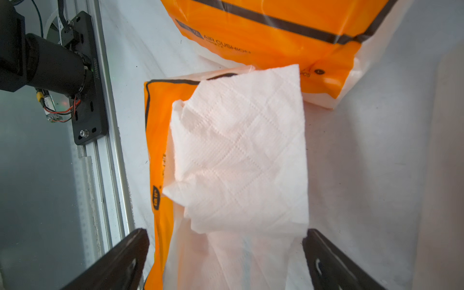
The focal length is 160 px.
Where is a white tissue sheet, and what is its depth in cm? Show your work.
Location: (237, 181)
Edges: (164, 178), (307, 176)
Span in pixels = √((307 − 164)² + (178 − 176)²) = 143 px
True span ≈ 7.4 cm
Depth = focal length × true span ÷ span in pixels = 160 × 7.4 ÷ 143 = 8.3 cm
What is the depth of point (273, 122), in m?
0.081
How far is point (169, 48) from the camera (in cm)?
21.2
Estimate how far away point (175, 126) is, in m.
0.086
